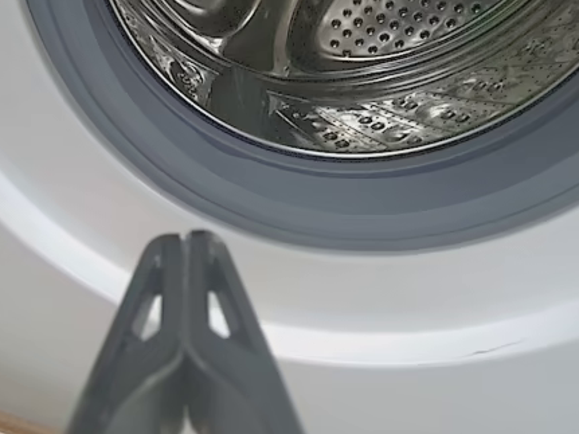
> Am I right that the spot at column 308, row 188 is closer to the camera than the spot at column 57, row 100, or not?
no
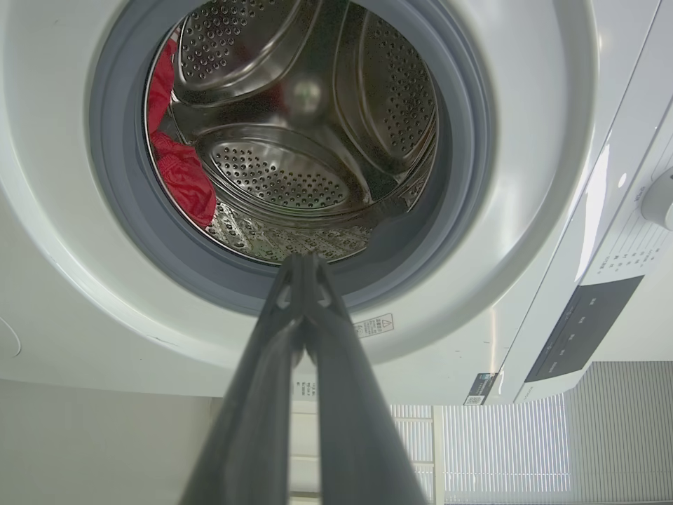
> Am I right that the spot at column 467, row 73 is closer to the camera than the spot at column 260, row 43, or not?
yes
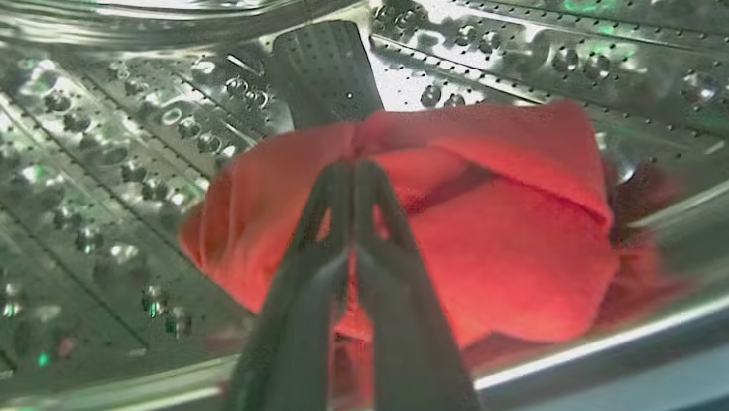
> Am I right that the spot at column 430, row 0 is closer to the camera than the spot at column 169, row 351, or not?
no
